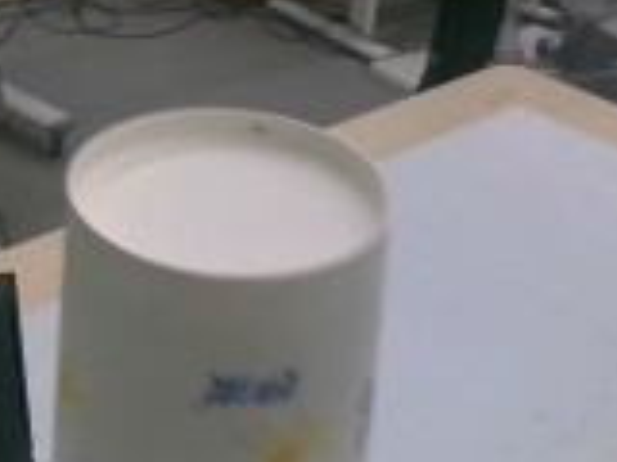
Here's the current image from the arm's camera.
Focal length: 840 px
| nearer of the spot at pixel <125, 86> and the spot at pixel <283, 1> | the spot at pixel <125, 86> |
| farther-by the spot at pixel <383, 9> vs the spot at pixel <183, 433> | 2.53 m |
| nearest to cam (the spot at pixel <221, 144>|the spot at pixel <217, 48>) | the spot at pixel <221, 144> |
